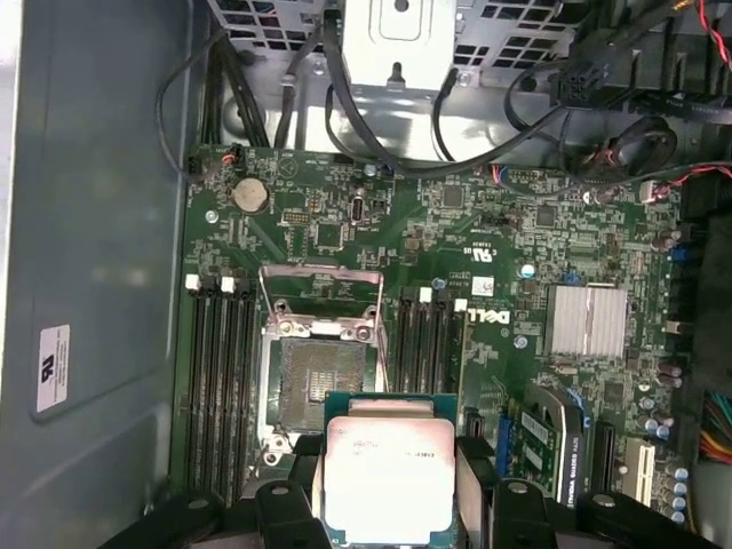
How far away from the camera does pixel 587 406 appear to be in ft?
0.927

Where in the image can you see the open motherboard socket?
[321, 383]

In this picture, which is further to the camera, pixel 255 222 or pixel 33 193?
pixel 255 222

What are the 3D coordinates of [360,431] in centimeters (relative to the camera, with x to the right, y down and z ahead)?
(-0.2, 4.9, 14.7)

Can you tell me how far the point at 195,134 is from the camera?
0.284m

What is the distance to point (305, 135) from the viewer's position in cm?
29.1

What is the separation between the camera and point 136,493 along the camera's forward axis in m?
0.250

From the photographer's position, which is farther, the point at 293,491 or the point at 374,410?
the point at 374,410

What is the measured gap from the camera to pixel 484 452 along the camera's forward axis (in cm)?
13.4

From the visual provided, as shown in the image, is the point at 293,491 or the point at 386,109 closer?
the point at 293,491

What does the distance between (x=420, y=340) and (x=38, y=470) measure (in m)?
0.192

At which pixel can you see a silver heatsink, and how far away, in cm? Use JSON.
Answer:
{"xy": [586, 319], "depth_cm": 27.1}

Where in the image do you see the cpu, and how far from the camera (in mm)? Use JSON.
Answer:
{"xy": [388, 474], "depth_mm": 147}

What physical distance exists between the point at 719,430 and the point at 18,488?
33.3cm

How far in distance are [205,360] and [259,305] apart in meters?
0.048

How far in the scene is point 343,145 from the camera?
0.286 metres

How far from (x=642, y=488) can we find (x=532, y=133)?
22.3 centimetres

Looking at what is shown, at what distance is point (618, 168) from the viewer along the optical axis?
274 millimetres

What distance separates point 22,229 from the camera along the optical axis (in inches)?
5.61

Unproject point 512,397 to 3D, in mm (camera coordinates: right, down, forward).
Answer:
(90, 72, 276)
